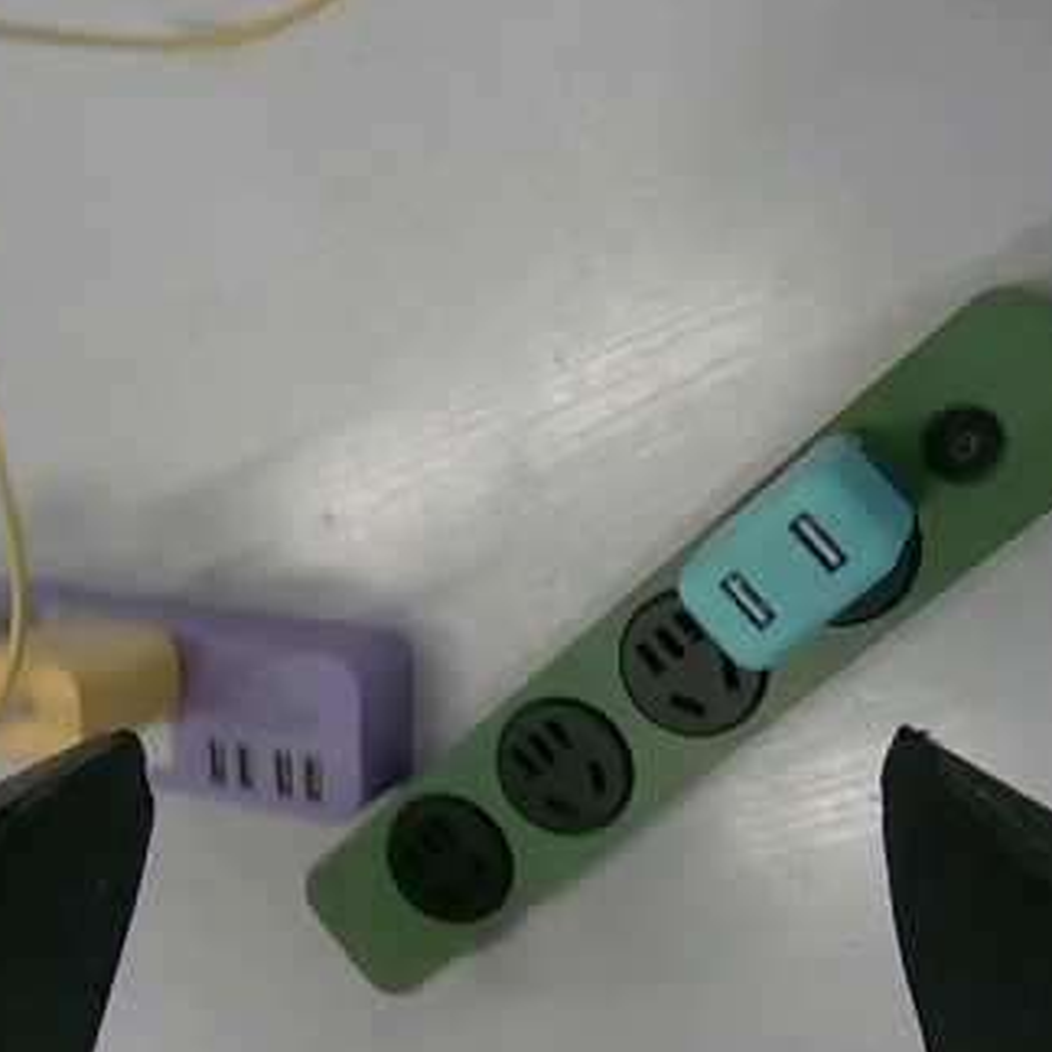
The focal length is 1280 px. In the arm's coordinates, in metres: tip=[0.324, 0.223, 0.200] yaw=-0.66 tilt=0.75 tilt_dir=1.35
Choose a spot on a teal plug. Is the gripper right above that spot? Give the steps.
Teal plug: at (822, 535)
Going straight down, the gripper lands at: (742, 595)
Gap right in the image ≈ 0.015 m
Gap up in the image ≈ 0.012 m
Image right, in the arm's axes = (cos(yaw), sin(yaw)) = (cos(-0.66), sin(-0.66)) = (0.790, -0.613)
Image up, in the arm's axes = (-sin(yaw), cos(yaw)) = (0.613, 0.790)
Move = gap right × image right + gap up × image up = 0.015 × (0.790, -0.613) + 0.012 × (0.613, 0.790) = (0.019, 0.000) m
Target = tip + move = (0.324, 0.223) + (0.019, 0.000) = (0.343, 0.223) m
Length of the move = √(0.019² + 0.000²) = 0.019 m
Lined up (within 0.02 m)? 0.019 < 0.02, so yes
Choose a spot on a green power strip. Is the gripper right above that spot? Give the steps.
Green power strip: at (1001, 415)
Going straight down, the gripper lands at: (742, 595)
Gap right in the image ≈ 0.043 m
Gap up in the image ≈ 0.032 m
Image right, in the arm's axes = (cos(yaw), sin(yaw)) = (cos(-0.66), sin(-0.66)) = (0.790, -0.613)
Image up, in the arm's axes = (-sin(yaw), cos(yaw)) = (0.613, 0.790)
Move = gap right × image right + gap up × image up = 0.043 × (0.790, -0.613) + 0.032 × (0.613, 0.790) = (0.054, -0.001) m
Target = tip + move = (0.324, 0.223) + (0.054, -0.001) = (0.378, 0.222) m
Length of the move = √(0.054² + (-0.001)²) = 0.054 m
Lined up (within 0.02 m)? 0.054 ≥ 0.02, so no
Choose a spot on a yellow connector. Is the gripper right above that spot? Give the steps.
Yellow connector: at (96, 675)
Going straight down, the gripper lands at: (742, 595)
Gap right in the image ≈ -0.170 m
Gap up in the image ≈ -0.035 m
Image right, in the arm's axes = (cos(yaw), sin(yaw)) = (cos(-0.66), sin(-0.66)) = (0.790, -0.613)
Image up, in the arm's axes = (-sin(yaw), cos(yaw)) = (0.613, 0.790)
Move = gap right × image right + gap up × image up = -0.170 × (0.790, -0.613) + (-0.035) × (0.613, 0.790) = (-0.156, 0.077) m
Target = tip + move = (0.324, 0.223) + (-0.156, 0.077) = (0.168, 0.300) m
Length of the move = √((-0.156)² + 0.077²) = 0.174 m
Lined up (within 0.02 m)? 0.174 ≥ 0.02, so no
